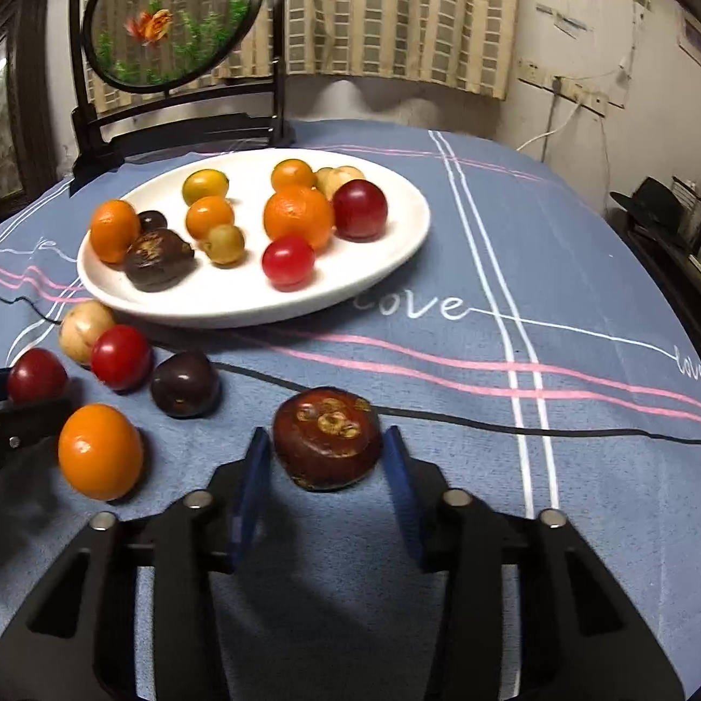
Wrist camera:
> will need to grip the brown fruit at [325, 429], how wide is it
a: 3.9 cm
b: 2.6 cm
a
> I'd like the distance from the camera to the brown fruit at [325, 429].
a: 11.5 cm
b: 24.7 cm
a
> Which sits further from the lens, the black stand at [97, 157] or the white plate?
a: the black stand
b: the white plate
a
